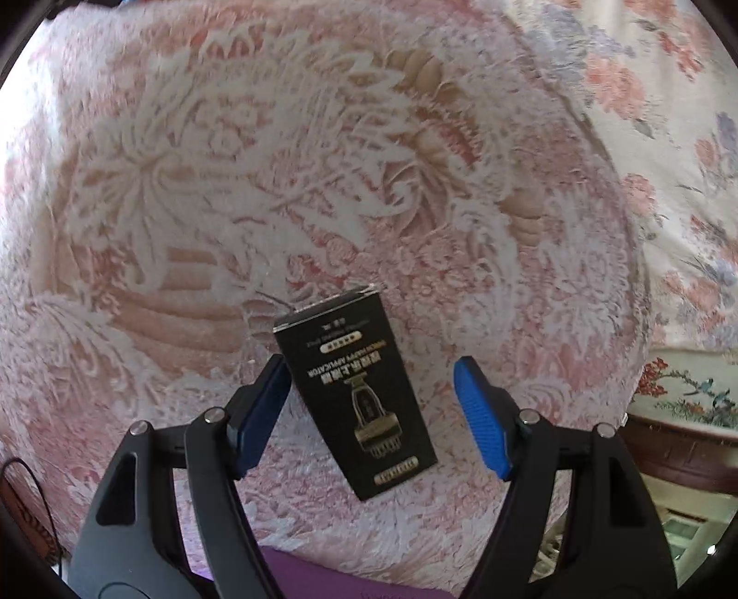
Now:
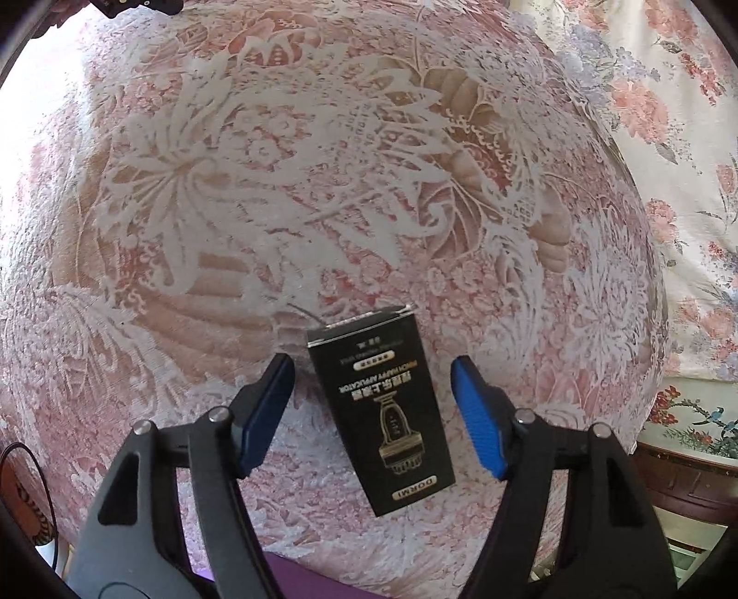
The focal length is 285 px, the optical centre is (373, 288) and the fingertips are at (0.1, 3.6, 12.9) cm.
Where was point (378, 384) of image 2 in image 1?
[346, 366]
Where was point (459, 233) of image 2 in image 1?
[426, 210]
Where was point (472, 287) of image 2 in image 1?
[443, 264]
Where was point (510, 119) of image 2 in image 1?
[477, 95]
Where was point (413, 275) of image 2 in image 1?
[381, 255]
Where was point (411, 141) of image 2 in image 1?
[373, 122]
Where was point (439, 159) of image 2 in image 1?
[403, 138]
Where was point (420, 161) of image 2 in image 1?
[383, 141]
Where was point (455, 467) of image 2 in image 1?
[437, 447]
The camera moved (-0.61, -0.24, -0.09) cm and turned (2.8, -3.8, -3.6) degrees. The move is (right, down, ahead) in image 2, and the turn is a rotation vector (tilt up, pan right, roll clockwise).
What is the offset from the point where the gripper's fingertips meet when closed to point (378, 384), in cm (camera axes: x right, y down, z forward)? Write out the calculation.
Match in image 1: (346, 366)
Lens distortion: small
Corrected for the turn = (346, 366) rotated by (-2.8, 3.8, 3.6) degrees = (359, 379)
Disparity in x = 359 − 378 = -19 px
Pixels from centre = 359 − 373 = -14 px
Depth = (focal length × move right − pixels from centre × move ahead) ÷ disparity = (285 × (-0.61) − (-14) × (-0.09)) ÷ (-19) = (-173.85 − 1.26) ÷ (-19) = -175.11 ÷ (-19) = 9.2 cm
Right of the camera ≈ 0.2 cm
Down from the camera ≈ 3.3 cm
From the fingertips = (right, down, depth) − fingertips = (0.2, 3.3, 9.2) − (0.1, 3.6, 12.9) = (0.1, -0.3, -3.7) cm
Between the fingers? maybe
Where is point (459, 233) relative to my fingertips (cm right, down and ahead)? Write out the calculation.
Match in image 1: (426, 210)
Lens distortion: too large to triangulate
Depth by eye ≈ 14.6 cm
Right of the camera ≈ 4.6 cm
Down from the camera ≈ -2.9 cm
From the fingertips = (right, down, depth) − fingertips = (4.6, -2.9, 14.6) − (0.1, 3.6, 12.9) = (4.5, -6.5, 1.7) cm
Between the fingers? no
